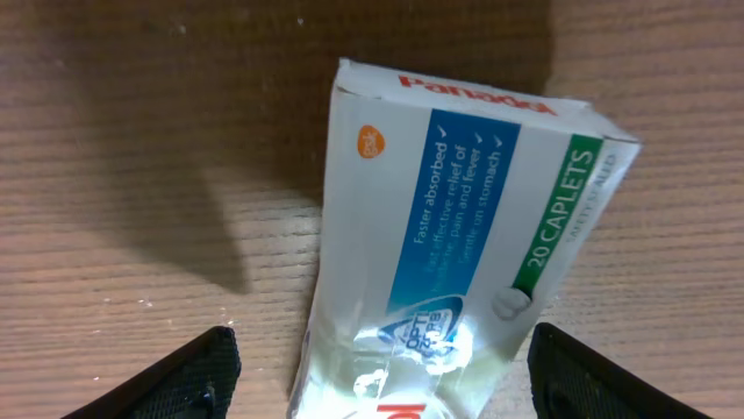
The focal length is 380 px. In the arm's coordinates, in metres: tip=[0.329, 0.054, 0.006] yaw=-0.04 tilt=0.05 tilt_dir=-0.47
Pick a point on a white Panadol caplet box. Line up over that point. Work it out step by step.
White Panadol caplet box: pixel (452, 233)
Spot straight below the gripper: (371, 343)
Gap right in the picture ~ 0.013 m
Gap up in the picture ~ 0.040 m
Picture right, in the arm's axes = (cos(yaw), sin(yaw)) = (cos(-0.04), sin(-0.04)) = (0.999, -0.040)
Picture up, in the arm's axes = (-sin(yaw), cos(yaw)) = (0.040, 0.999)
Move = gap right * picture right + gap up * picture up = 0.013 * (0.999, -0.040) + 0.040 * (0.040, 0.999) = (0.015, 0.039) m
New position = tip + move = (0.329, 0.054) + (0.015, 0.039) = (0.344, 0.093) m
Distance to move = sqrt(0.015**2 + 0.039**2) = 0.042 m
Already lined up (within 0.02 m)? 0.042 >= 0.02, so no
